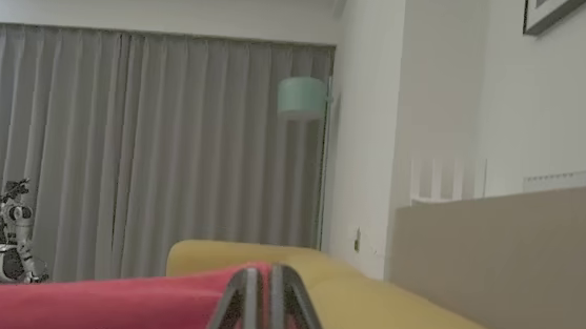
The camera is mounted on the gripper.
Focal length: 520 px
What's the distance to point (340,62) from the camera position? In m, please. 3.41
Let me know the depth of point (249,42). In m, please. 3.80
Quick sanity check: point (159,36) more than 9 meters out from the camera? no
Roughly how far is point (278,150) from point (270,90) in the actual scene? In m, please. 0.43
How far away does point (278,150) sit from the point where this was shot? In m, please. 3.71
